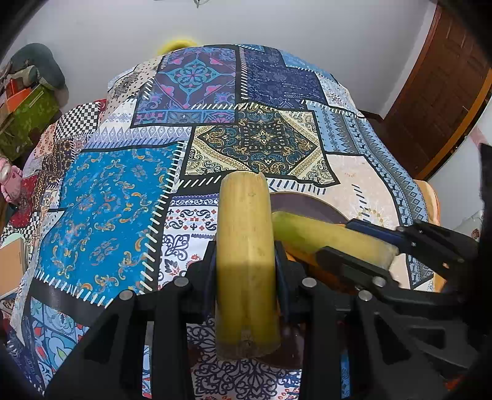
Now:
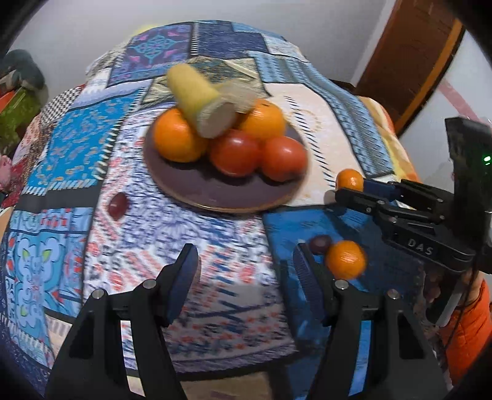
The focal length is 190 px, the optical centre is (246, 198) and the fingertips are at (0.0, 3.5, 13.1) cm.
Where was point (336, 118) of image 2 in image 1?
[399, 220]
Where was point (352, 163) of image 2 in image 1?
[405, 276]
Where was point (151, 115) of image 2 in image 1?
[202, 218]
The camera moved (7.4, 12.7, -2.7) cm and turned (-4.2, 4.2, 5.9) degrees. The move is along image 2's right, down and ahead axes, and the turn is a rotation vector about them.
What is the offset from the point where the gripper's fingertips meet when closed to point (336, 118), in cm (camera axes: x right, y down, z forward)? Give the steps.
Match in image 1: (399, 220)
Lens distortion: too large to triangulate
Estimated depth ≈ 27.1 cm
Right of the camera ≈ 15.0 cm
Down from the camera ≈ -13.5 cm
Offset = (right, down, depth) − fingertips = (15.0, -13.5, 27.1) − (0.0, 3.5, 13.1) = (15.0, -17.0, 14.0) cm
If I closed now, would that point be between the fingertips? no
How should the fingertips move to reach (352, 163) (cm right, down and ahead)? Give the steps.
Match in image 1: (405, 276)
Lens distortion: too large to triangulate
Estimated depth ≈ 24.0 cm
Right of the camera ≈ 15.3 cm
Down from the camera ≈ -5.1 cm
Offset = (right, down, depth) − fingertips = (15.3, -5.1, 24.0) − (0.0, 3.5, 13.1) = (15.3, -8.6, 10.9) cm
If I closed now, would that point be between the fingertips? no
